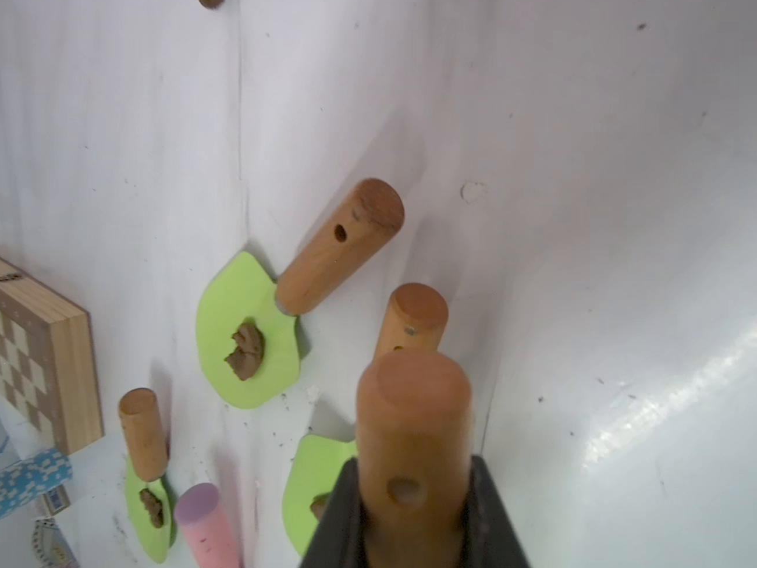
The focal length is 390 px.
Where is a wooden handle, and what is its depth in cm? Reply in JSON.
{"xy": [366, 222], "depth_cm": 13.8}
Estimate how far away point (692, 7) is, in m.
0.11
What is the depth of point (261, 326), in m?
0.22
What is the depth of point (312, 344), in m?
0.21
